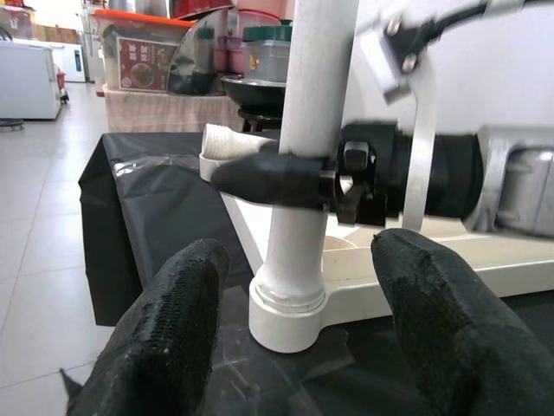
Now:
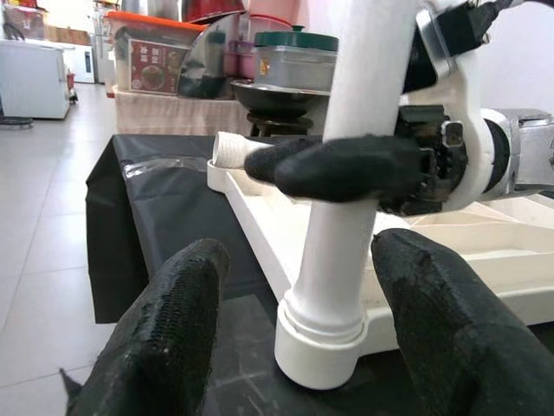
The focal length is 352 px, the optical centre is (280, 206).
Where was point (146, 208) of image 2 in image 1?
[136, 206]
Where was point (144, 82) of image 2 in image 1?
[134, 80]
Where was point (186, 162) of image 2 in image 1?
[176, 159]
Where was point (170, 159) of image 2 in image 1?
[159, 156]
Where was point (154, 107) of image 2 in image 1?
[145, 104]
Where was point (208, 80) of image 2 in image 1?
[198, 76]
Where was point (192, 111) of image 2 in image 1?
[183, 108]
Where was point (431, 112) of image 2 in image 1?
moved
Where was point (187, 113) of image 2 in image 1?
[178, 110]
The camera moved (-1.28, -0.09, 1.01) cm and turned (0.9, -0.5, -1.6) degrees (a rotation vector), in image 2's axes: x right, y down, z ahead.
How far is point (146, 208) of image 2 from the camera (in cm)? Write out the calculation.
Match in image 1: (136, 206)
Lens distortion: small
Corrected for the turn = (136, 206) rotated by (-0.9, 0.5, 1.6) degrees = (140, 208)
Shift in x = 140 - 146 = -6 px, too small to triangulate
Depth ≈ 43.1 cm
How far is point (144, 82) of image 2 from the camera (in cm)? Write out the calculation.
Match in image 1: (134, 80)
Lens distortion: small
Corrected for the turn = (134, 80) rotated by (-0.9, 0.5, 1.6) degrees = (142, 83)
Shift in x = 142 - 144 = -2 px, too small to triangulate
Depth ≈ 132.5 cm
